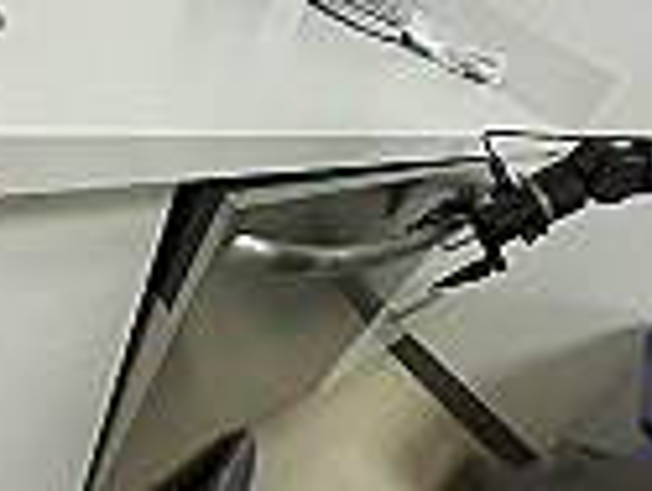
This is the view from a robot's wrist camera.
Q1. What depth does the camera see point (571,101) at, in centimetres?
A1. Approx. 115.6 cm.

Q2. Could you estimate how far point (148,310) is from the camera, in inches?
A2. Approx. 18.3 in.

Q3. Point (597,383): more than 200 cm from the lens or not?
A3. No.

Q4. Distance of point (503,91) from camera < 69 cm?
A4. No.

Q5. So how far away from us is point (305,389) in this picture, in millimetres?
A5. Approx. 1115 mm.

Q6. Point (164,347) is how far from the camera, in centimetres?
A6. Approx. 49.1 cm.

